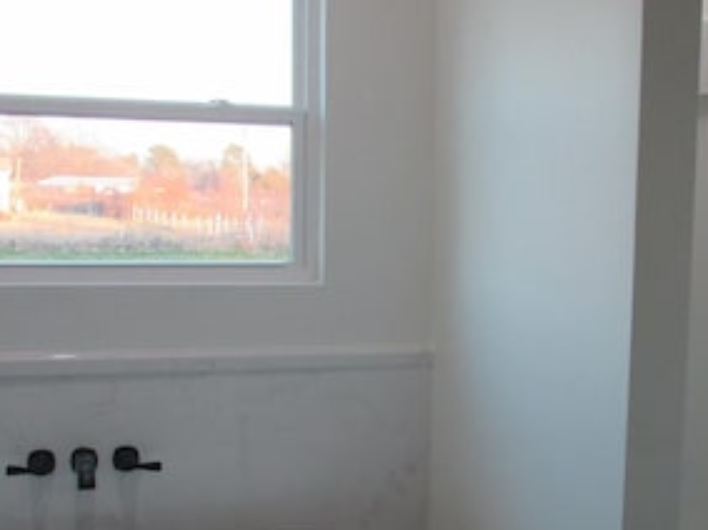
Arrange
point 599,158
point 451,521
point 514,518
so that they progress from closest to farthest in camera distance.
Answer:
point 599,158
point 514,518
point 451,521

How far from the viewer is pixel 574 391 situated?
6.67 feet

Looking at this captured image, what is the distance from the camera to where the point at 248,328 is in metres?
2.83

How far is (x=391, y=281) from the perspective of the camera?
291cm

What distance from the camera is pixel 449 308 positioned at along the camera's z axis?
2.79 meters

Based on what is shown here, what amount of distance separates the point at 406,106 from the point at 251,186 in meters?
0.49

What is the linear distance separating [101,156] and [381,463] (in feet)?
3.74

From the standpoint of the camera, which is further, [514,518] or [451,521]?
[451,521]

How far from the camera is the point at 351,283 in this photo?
2886 millimetres

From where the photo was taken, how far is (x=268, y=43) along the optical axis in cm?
295

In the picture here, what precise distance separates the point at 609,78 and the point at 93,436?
1.63 metres

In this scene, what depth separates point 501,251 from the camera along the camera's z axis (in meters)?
2.43

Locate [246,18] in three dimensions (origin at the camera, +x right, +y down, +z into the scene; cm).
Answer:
(-29, -68, 294)

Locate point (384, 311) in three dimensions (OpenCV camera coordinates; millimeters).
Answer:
(89, 134, 2910)

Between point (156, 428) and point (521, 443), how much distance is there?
1.02 m

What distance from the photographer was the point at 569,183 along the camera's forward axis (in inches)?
81.3

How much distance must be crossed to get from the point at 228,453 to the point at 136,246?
617 millimetres

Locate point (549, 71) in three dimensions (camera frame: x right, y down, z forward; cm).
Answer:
(41, -41, 216)

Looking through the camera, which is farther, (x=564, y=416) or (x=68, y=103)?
(x=68, y=103)

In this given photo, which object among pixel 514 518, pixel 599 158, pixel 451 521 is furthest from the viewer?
pixel 451 521

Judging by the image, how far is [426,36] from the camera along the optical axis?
2.91 metres

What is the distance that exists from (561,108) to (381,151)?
865mm

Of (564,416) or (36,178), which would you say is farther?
(36,178)
